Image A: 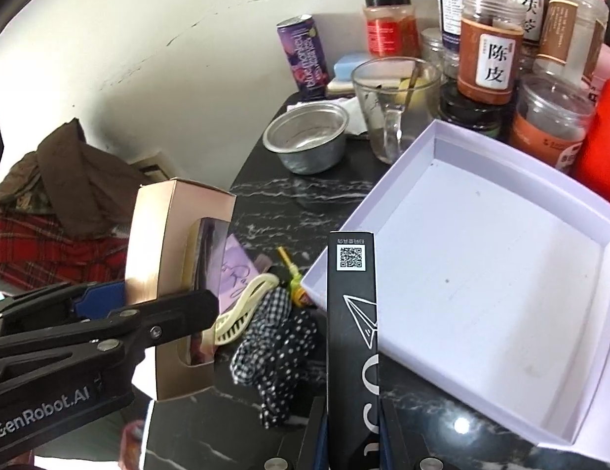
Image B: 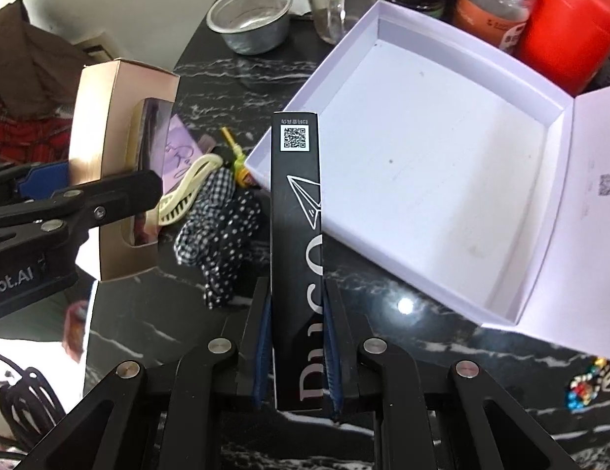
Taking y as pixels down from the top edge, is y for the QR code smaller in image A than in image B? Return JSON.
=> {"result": "no"}
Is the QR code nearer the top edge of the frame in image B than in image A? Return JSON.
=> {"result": "yes"}
